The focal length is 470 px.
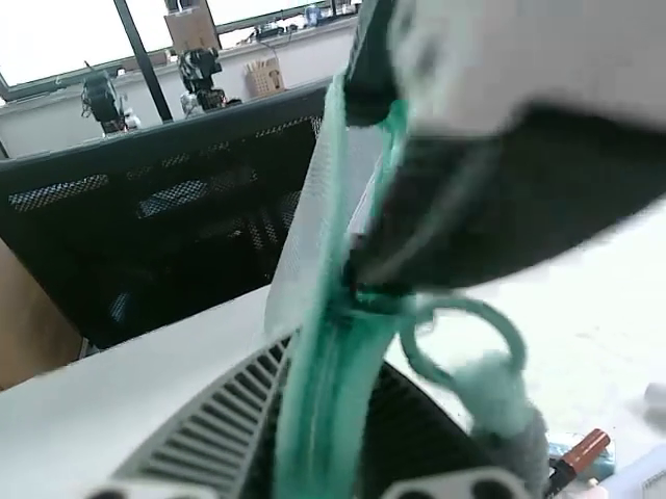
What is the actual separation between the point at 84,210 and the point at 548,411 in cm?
45.9

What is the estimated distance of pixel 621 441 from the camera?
250 millimetres

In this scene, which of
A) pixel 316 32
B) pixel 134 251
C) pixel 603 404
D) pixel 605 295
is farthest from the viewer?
pixel 316 32

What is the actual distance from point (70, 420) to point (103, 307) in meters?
0.23

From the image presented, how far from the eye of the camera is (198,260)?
567mm

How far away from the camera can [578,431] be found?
0.26 meters

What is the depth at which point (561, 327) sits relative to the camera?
1.123ft

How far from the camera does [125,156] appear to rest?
0.44 metres

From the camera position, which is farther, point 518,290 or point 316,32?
point 316,32

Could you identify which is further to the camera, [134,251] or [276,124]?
[134,251]

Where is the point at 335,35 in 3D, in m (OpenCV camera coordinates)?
(0.003, -0.932, 2.040)

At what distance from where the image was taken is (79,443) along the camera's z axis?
1.228ft

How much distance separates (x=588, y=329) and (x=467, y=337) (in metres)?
0.08

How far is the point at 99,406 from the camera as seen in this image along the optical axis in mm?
412

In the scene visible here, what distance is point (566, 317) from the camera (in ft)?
1.15

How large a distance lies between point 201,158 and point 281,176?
81mm

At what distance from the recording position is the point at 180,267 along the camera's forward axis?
1.880ft

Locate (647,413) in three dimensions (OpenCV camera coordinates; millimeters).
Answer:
(174, 90, 261)

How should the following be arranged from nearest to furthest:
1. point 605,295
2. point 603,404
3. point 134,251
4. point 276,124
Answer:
point 603,404, point 605,295, point 276,124, point 134,251

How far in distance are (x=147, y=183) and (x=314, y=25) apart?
179.0 centimetres

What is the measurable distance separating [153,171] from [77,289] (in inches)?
8.91

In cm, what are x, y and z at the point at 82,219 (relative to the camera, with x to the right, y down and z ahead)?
(-26.5, -3.3, 49.7)

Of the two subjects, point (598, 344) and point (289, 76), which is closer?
point (598, 344)
